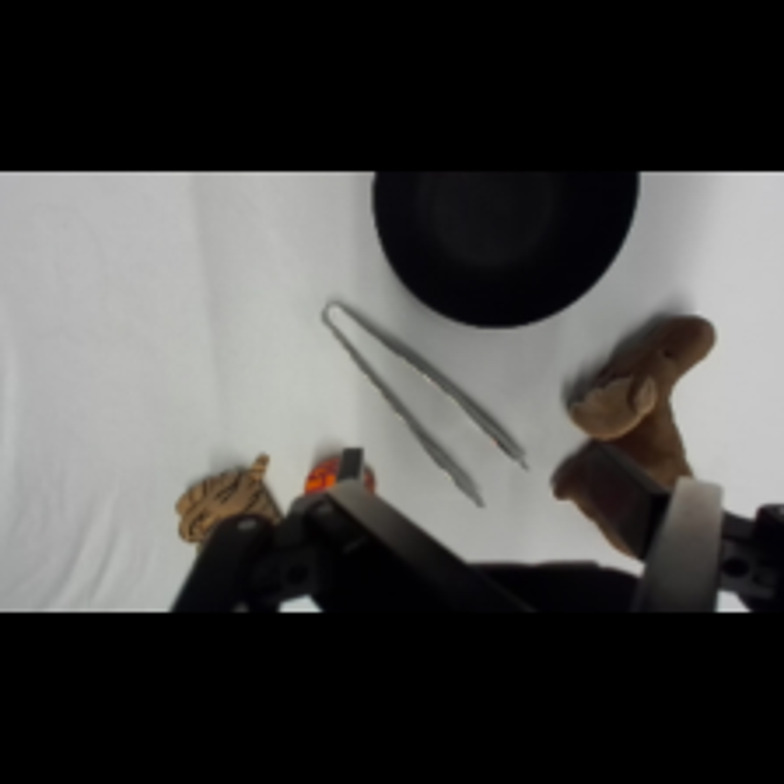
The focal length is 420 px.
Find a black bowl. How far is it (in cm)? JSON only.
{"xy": [481, 250], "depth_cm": 35.1}
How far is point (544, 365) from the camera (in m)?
0.380
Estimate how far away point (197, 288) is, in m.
0.377
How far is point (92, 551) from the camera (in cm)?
47.4
